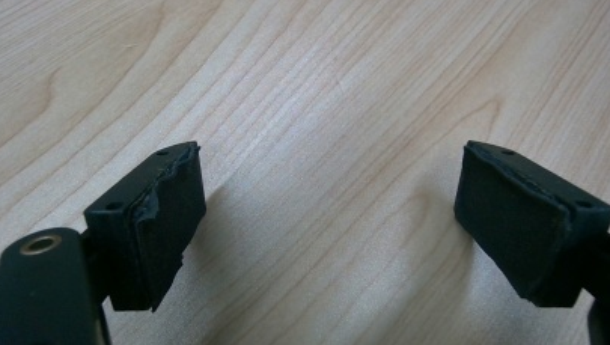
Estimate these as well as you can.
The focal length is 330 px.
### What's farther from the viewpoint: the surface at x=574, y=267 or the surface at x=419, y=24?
The surface at x=419, y=24.

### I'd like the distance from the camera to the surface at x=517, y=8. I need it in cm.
13.6 cm.

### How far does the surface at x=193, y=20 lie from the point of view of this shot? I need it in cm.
13.3 cm.

